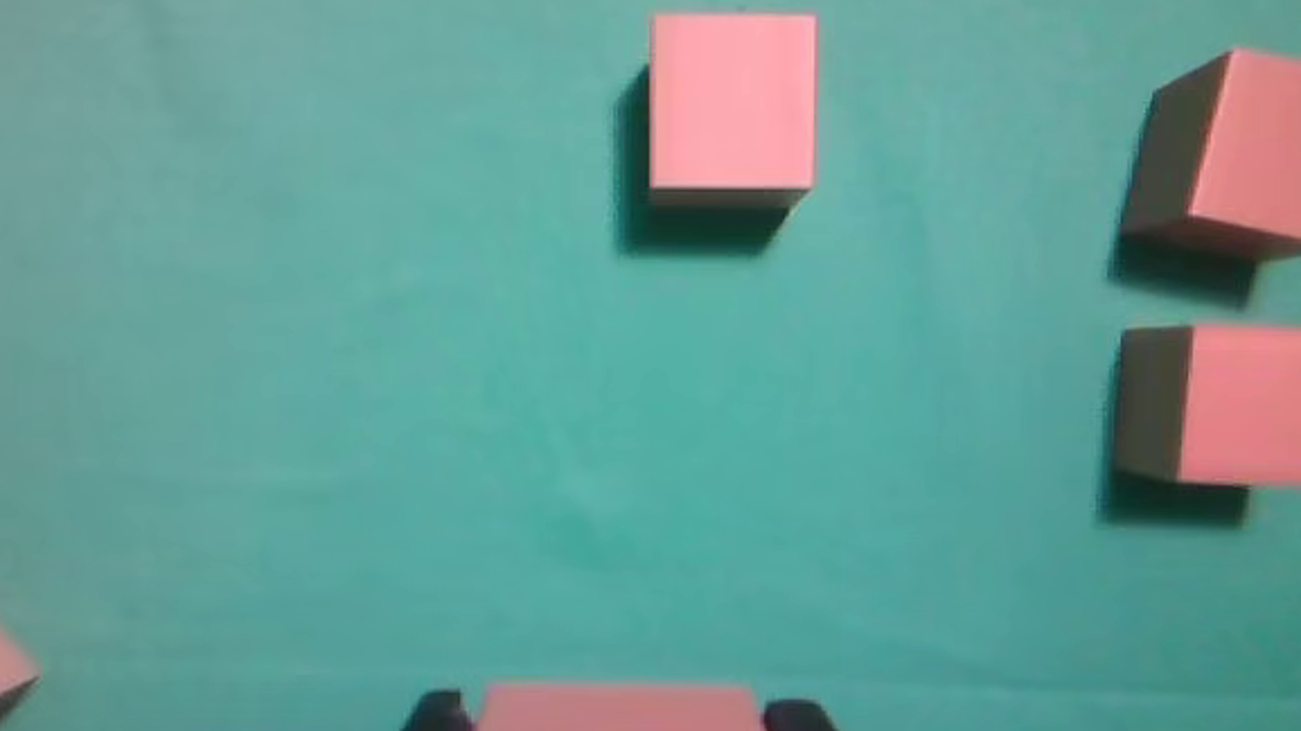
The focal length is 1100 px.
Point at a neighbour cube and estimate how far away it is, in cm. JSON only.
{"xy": [1238, 168], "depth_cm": 21.7}
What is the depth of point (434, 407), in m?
0.24
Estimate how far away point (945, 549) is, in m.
0.25
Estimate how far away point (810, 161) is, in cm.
21.5
